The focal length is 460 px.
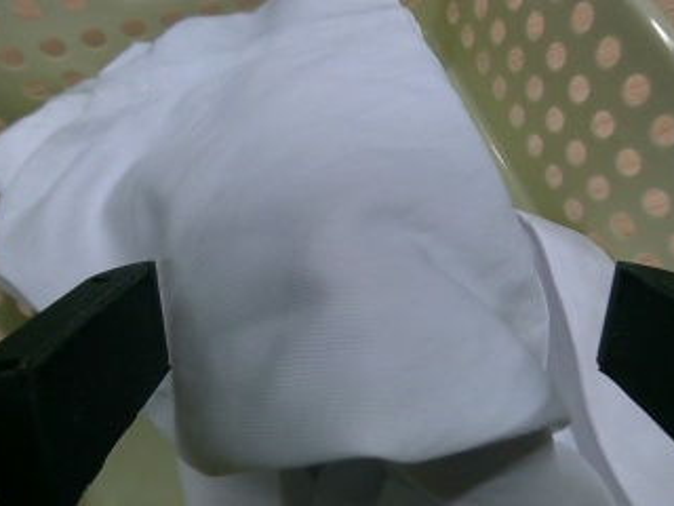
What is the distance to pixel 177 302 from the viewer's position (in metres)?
0.082

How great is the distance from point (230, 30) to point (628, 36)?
0.391 feet

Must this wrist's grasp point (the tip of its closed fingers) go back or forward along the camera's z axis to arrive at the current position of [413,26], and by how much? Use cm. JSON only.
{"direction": "forward", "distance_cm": 2.4}

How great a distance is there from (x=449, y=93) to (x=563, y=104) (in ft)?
0.231

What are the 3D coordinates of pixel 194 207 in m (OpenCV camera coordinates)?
(-0.030, -0.010, 0.096)

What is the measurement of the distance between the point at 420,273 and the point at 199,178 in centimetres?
5.3

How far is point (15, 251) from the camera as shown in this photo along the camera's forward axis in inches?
4.74

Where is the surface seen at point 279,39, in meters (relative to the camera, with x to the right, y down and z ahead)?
(-0.017, -0.064, 0.135)

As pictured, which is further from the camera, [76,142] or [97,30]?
[97,30]

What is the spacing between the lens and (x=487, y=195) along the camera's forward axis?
10.2 cm

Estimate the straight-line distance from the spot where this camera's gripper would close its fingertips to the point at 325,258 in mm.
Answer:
39

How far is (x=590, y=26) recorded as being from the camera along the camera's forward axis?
0.460 ft

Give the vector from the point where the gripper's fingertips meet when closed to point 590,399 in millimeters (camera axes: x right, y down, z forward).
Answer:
(66, 36, 21)

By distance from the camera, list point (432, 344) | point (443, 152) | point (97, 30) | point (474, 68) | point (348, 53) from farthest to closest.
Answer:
point (474, 68), point (97, 30), point (348, 53), point (443, 152), point (432, 344)

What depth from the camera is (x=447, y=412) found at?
2.74 inches

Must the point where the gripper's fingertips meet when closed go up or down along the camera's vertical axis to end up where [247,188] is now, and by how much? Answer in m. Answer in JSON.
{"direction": "up", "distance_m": 0.020}

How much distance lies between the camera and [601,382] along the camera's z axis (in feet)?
0.451

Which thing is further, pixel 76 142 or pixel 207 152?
pixel 76 142

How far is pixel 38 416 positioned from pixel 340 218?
0.052m

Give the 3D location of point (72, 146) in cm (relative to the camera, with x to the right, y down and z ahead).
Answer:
(-7.7, -3.1, 13.3)

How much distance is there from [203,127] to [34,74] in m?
0.105

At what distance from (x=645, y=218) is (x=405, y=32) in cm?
9.3

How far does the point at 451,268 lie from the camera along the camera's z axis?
89 mm

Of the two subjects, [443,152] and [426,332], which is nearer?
[426,332]

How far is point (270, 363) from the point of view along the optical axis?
0.077m

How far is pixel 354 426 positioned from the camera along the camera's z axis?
67mm

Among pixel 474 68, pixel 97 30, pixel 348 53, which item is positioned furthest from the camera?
pixel 474 68
